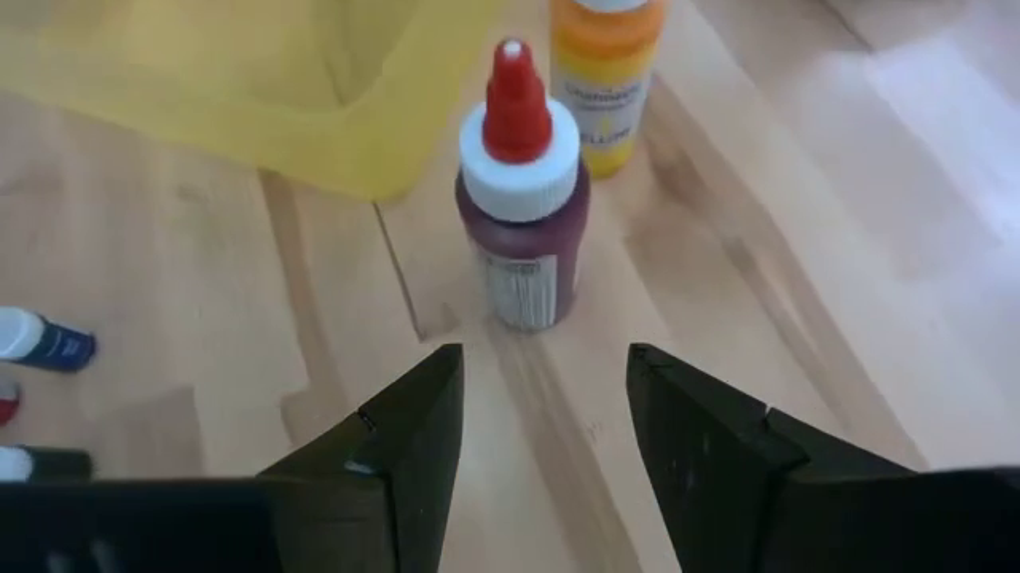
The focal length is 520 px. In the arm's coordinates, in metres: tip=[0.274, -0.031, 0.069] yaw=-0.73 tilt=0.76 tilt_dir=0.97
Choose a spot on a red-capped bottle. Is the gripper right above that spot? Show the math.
Red-capped bottle: at (521, 180)
Where the gripper would land: (565, 424)
Offset right in the image ≈ -0.005 m
Offset up in the image ≈ 0.039 m
Image right, in the arm's axes = (cos(yaw), sin(yaw)) = (cos(-0.73), sin(-0.73)) = (0.745, -0.667)
Image up, in the arm's axes = (-sin(yaw), cos(yaw)) = (0.667, 0.745)
Move = offset right × image right + offset up × image up = -0.005 × (0.745, -0.667) + 0.039 × (0.667, 0.745) = (0.022, 0.032) m
New position = tip + move = (0.274, -0.031) + (0.022, 0.032) = (0.296, 0.001) m
Length of the move = √(0.022² + 0.032²) = 0.039 m
Lined up (within 0.02 m)? 0.039 ≥ 0.02, so no
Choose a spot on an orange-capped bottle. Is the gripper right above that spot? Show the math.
Orange-capped bottle: at (608, 31)
Where the gripper would land: (565, 424)
Offset right in the image ≈ 0.018 m
Offset up in the image ≈ 0.100 m
Image right, in the arm's axes = (cos(yaw), sin(yaw)) = (cos(-0.73), sin(-0.73)) = (0.745, -0.667)
Image up, in the arm's axes = (-sin(yaw), cos(yaw)) = (0.667, 0.745)
Move = offset right × image right + offset up × image up = 0.018 × (0.745, -0.667) + 0.100 × (0.667, 0.745) = (0.080, 0.062) m
New position = tip + move = (0.274, -0.031) + (0.080, 0.062) = (0.354, 0.031) m
Length of the move = √(0.080² + 0.062²) = 0.101 m
Lined up (within 0.02 m)? 0.101 ≥ 0.02, so no
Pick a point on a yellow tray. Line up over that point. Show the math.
Yellow tray: at (306, 86)
Where the gripper would land: (565, 424)
Offset right in the image ≈ -0.117 m
Offset up in the image ≈ 0.159 m
Image right, in the arm's axes = (cos(yaw), sin(yaw)) = (cos(-0.73), sin(-0.73)) = (0.745, -0.667)
Image up, in the arm's axes = (-sin(yaw), cos(yaw)) = (0.667, 0.745)
Move = offset right × image right + offset up × image up = -0.117 × (0.745, -0.667) + 0.159 × (0.667, 0.745) = (0.019, 0.196) m
New position = tip + move = (0.274, -0.031) + (0.019, 0.196) = (0.293, 0.165) m
Length of the move = √(0.019² + 0.196²) = 0.197 m
Lined up before the move (within 0.02 m)? 0.197 ≥ 0.02, so no
